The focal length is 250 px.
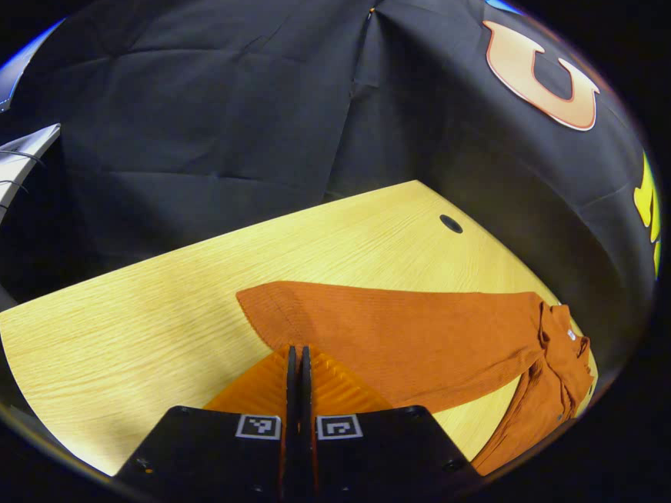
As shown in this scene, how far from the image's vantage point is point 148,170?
38.8cm

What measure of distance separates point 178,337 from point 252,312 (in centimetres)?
6.0

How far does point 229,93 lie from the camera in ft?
1.189

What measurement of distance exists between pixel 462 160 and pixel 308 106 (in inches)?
14.41

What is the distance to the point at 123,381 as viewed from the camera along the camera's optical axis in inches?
3.50

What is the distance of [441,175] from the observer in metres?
0.517

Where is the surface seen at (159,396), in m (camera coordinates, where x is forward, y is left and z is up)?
(0.095, 0.103, -0.103)

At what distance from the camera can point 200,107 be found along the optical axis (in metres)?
0.356

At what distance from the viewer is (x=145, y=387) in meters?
0.095

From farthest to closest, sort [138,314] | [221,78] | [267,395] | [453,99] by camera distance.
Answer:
[453,99] > [221,78] > [138,314] > [267,395]

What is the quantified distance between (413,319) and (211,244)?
20.4 centimetres

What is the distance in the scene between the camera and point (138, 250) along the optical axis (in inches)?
19.67

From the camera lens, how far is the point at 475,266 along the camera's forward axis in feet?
1.117

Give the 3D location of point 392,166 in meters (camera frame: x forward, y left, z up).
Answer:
(0.575, -0.149, 0.240)

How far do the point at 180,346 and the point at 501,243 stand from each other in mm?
612

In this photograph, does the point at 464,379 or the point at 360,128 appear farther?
the point at 360,128

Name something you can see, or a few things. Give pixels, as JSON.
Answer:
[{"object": "collar", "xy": [556, 338]}]

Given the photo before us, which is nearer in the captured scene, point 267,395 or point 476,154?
point 267,395
